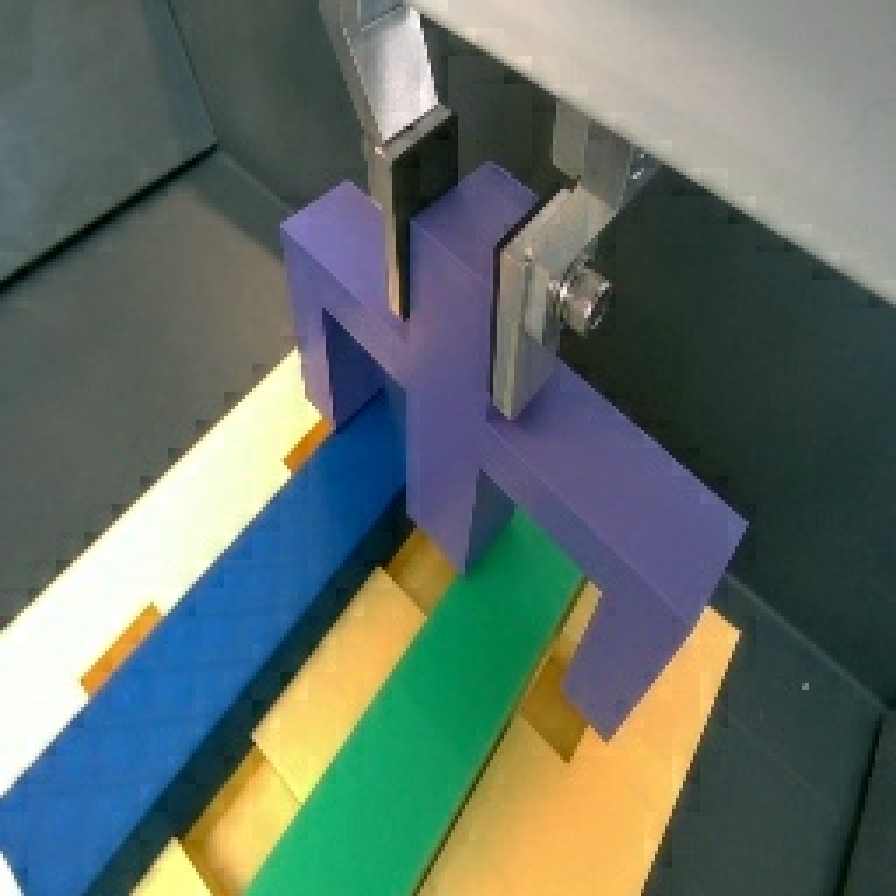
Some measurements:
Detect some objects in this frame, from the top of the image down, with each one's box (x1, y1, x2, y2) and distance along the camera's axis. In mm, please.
- yellow wooden board: [0, 354, 318, 794]; 242 mm
- blue block: [0, 399, 402, 896]; 171 mm
- green block: [248, 514, 581, 896]; 165 mm
- yellow wooden board: [252, 570, 424, 802]; 214 mm
- yellow wooden board: [420, 609, 738, 896]; 192 mm

